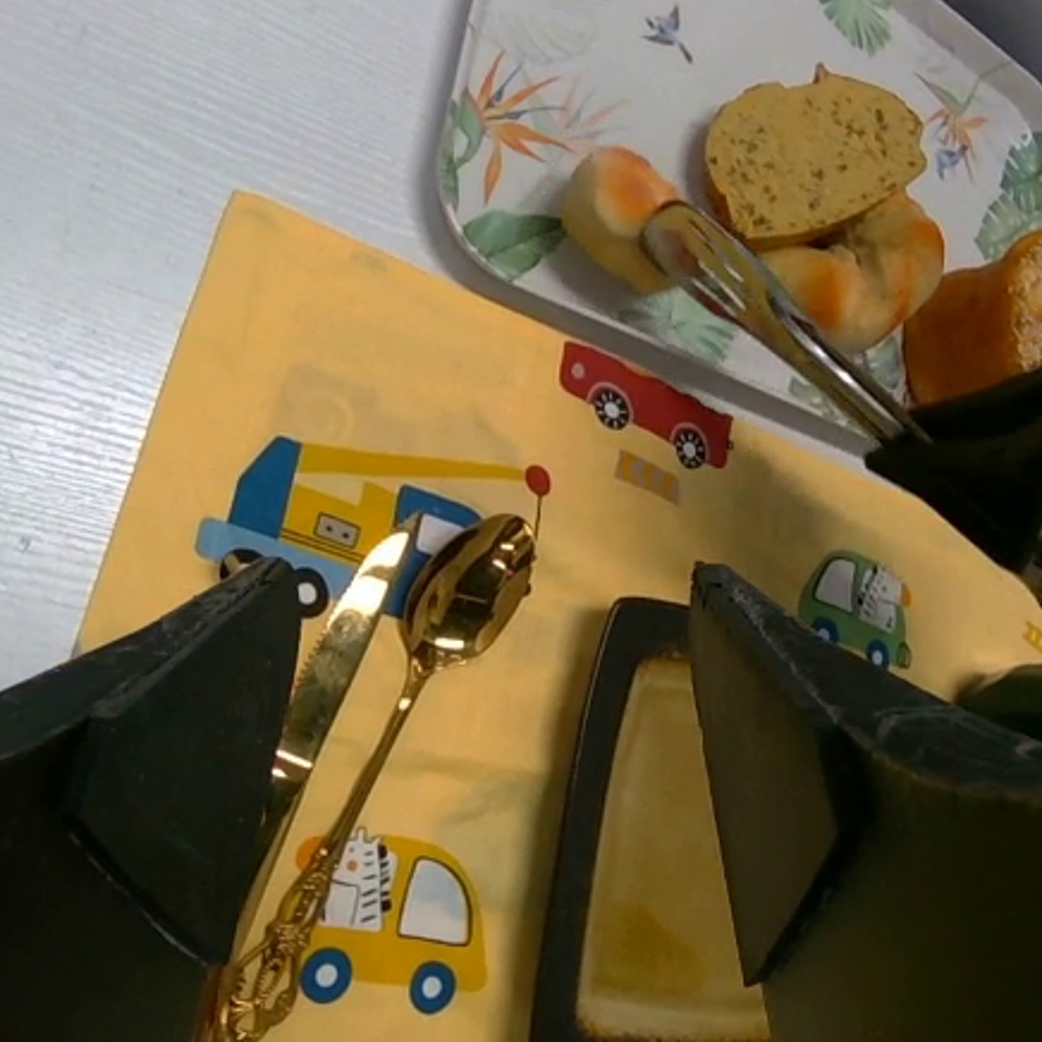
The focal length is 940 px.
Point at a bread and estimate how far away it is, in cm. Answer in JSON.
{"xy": [811, 156], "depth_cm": 45.8}
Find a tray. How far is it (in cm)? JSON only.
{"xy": [629, 13], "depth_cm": 46.9}
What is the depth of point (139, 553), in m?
0.322
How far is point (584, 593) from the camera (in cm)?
41.0
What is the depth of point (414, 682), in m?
0.364
